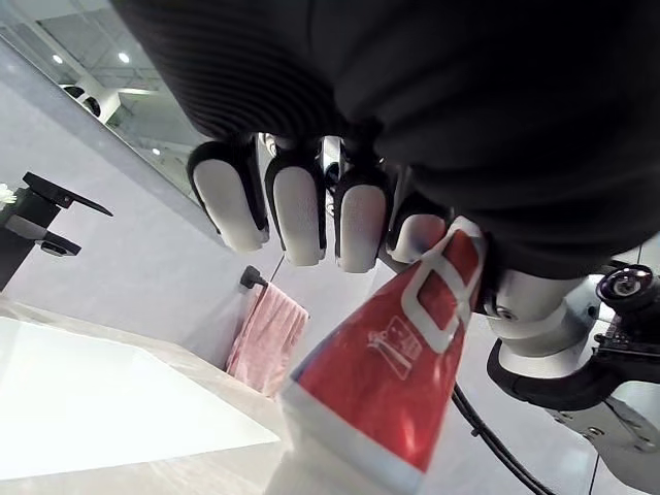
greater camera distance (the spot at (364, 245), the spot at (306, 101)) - The spot at (364, 245).
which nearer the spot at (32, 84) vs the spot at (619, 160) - The spot at (619, 160).
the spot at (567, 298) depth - 10cm.
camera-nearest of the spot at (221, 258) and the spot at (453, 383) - The spot at (453, 383).
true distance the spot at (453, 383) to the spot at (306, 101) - 7cm.
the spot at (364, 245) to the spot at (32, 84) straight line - 55cm.
